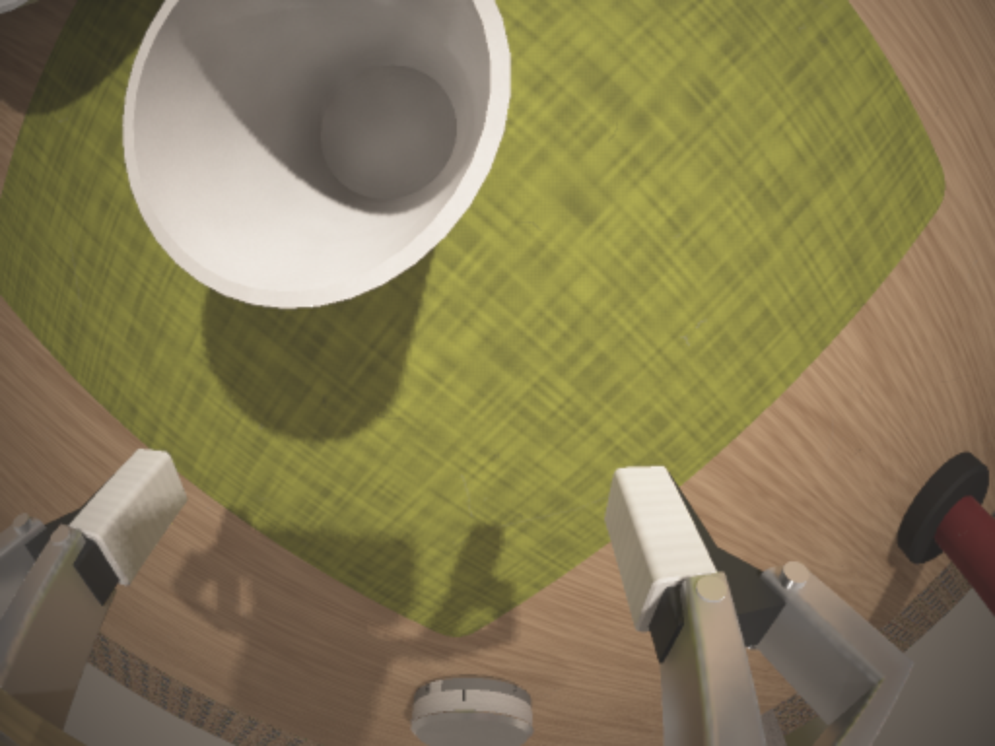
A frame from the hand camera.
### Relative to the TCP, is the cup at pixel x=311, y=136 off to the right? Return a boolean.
False

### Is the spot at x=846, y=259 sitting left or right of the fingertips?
Pretty sure it's right.

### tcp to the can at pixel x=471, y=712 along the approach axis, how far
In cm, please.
Close to 5.3 cm.

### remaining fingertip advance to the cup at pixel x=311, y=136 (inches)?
3.1 in from the fingertips.

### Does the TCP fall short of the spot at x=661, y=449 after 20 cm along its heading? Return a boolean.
False

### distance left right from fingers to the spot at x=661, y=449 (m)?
Around 0.096 m to the right.

